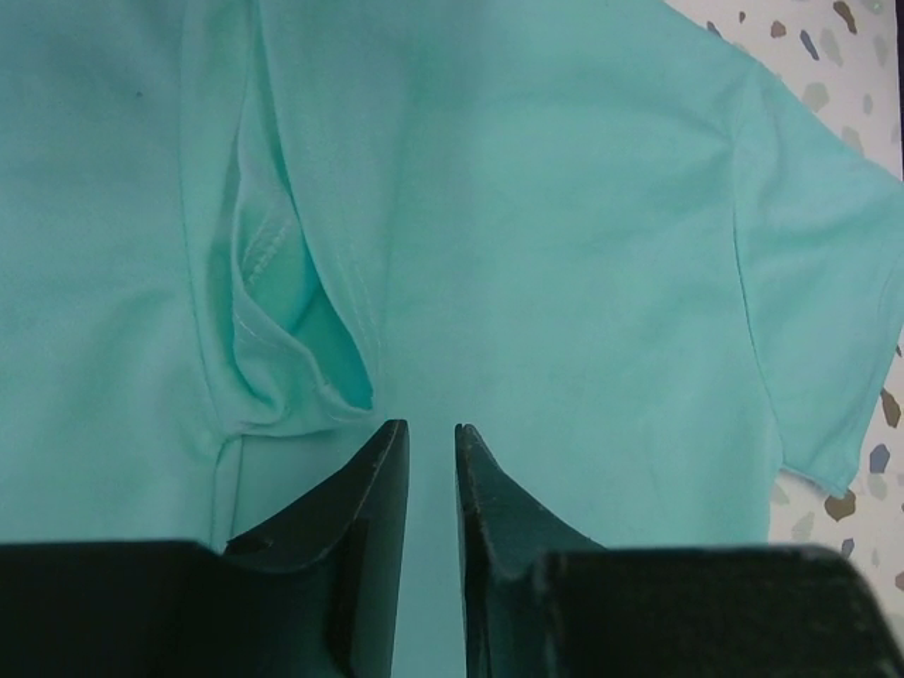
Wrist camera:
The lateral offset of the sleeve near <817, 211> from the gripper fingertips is 18.1 cm to the right.
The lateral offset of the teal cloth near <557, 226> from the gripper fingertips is 4.7 cm to the right.
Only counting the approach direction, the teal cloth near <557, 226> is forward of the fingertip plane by 10.0 cm.
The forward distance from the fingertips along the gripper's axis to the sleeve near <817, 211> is 14.1 cm.
